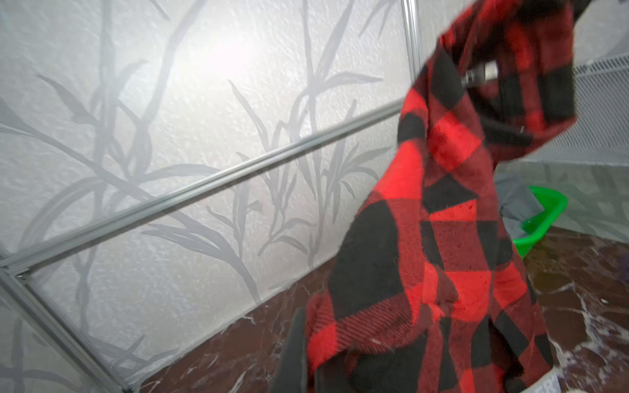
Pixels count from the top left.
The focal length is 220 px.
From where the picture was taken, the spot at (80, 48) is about 17.5 in away.
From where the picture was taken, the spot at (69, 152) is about 18.3 in away.
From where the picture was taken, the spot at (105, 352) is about 22.0 in away.
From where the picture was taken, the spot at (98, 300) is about 21.0 in away.
